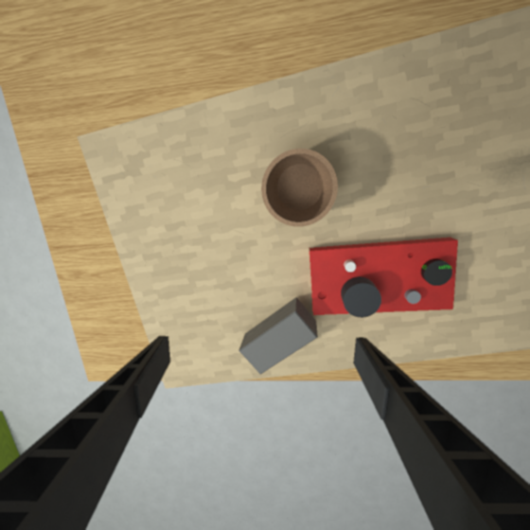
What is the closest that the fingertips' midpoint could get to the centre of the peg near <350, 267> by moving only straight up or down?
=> 7.4 cm
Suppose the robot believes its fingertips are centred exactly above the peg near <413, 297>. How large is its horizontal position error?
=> 15.1 cm
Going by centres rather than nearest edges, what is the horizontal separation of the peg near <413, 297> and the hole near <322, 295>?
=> 10.1 cm
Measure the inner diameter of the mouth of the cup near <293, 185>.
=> 6.5 cm
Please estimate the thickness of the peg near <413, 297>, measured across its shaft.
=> 1.5 cm
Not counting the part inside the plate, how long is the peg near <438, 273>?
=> 1.0 cm
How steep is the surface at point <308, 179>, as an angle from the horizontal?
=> 0°
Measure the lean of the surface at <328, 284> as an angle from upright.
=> 90°
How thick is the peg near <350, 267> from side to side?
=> 1.1 cm
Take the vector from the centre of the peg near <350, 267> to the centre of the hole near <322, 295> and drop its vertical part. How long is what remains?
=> 4.9 cm
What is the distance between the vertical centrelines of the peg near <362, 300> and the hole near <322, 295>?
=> 4.2 cm
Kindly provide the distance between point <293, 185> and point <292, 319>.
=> 15.2 cm
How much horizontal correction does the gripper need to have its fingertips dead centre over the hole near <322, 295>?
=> 6.4 cm
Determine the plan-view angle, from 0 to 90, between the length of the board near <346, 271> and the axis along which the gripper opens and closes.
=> 7°
